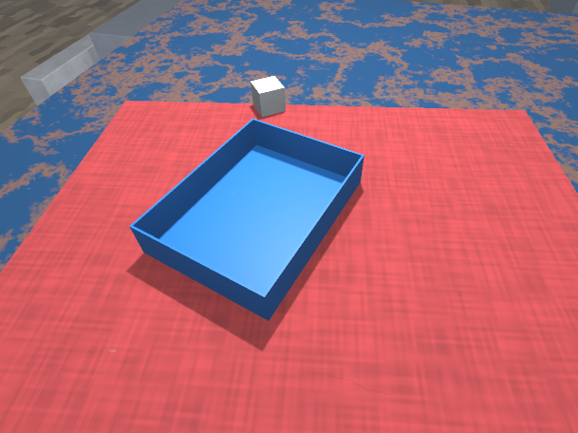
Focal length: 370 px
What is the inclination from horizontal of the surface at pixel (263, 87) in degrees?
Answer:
Roughly 1°
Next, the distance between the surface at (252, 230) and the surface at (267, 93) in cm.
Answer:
Roughly 16.1 cm
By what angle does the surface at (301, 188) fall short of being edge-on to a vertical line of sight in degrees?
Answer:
Roughly 90°
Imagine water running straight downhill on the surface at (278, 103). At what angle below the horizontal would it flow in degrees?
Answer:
Roughly 90°
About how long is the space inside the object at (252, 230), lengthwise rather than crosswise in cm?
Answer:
Roughly 14.3 cm
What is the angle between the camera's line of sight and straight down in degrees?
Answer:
Roughly 41°
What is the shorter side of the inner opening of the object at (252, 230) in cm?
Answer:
Roughly 10.6 cm
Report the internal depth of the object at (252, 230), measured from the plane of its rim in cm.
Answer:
Roughly 2.9 cm
